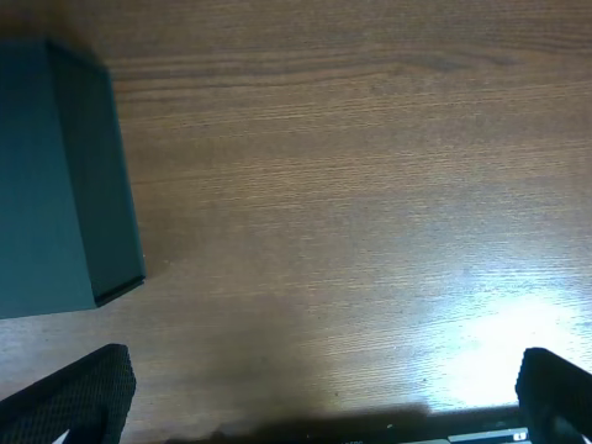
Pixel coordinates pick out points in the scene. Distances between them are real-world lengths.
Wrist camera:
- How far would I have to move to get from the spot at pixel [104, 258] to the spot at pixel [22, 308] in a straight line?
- About 2.4 inches
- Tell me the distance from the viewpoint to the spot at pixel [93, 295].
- About 11.3 inches
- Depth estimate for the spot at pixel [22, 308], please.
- About 11.4 inches
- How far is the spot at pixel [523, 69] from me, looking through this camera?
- About 13.0 inches
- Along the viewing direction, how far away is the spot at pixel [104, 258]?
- About 12.1 inches
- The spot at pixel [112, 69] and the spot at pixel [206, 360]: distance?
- About 10.6 inches
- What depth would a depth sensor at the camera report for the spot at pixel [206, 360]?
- About 14.7 inches
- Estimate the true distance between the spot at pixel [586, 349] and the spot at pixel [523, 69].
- About 10.4 inches
